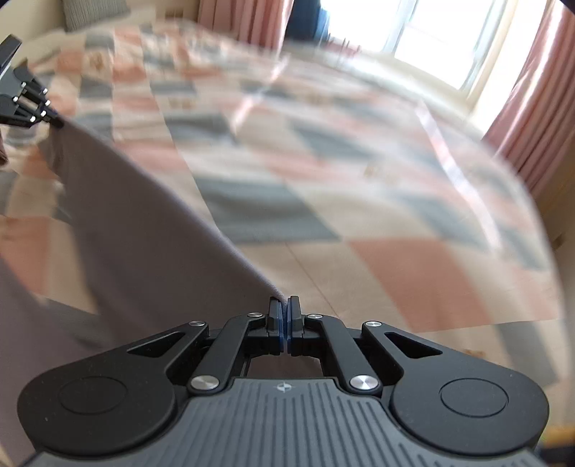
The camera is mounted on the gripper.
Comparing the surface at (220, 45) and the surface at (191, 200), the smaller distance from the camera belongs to the surface at (191, 200).
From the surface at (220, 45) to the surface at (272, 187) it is 41.9 in.
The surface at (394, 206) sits 14.6 in from the camera.
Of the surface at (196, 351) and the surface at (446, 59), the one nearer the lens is the surface at (196, 351).
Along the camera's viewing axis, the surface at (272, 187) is 15.5 in out.
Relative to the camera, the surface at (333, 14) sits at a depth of 60.5 in.
